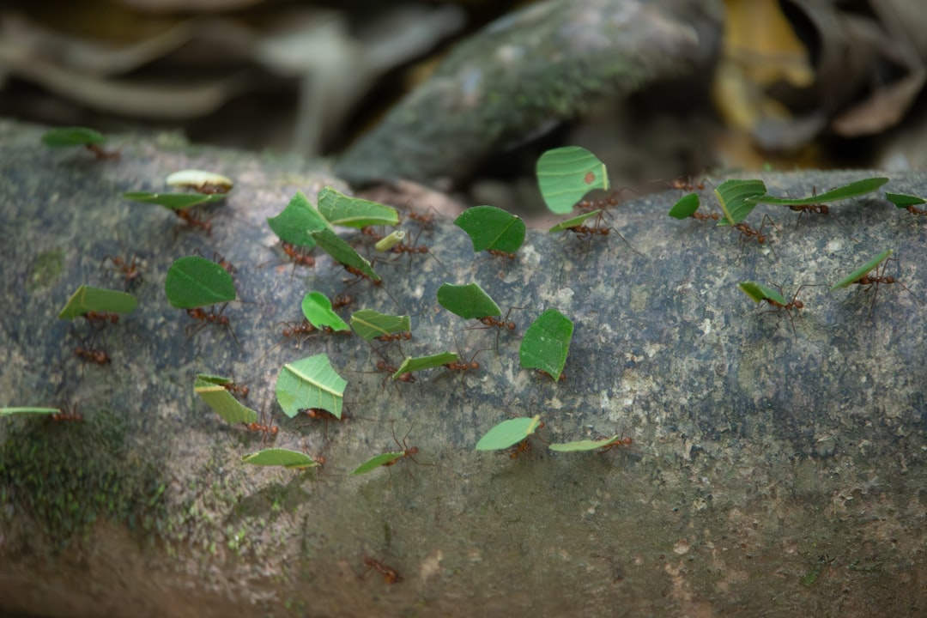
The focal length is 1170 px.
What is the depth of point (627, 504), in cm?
20.6
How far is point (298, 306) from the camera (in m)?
0.223
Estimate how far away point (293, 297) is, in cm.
22.4
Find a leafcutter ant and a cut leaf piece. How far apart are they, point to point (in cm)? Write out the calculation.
Leafcutter ant: at (209, 319), depth ~ 22.4 cm
Cut leaf piece: at (829, 195), depth ~ 20.4 cm
Offset in the image plane ~ 11.5 cm
Depth offset = 22.4 - 20.4 = 2.0 cm
Total distance = sqrt(offset in the image plane**2 + depth offset**2) = sqrt(11.5**2 + 2.0**2) = 11.7 cm
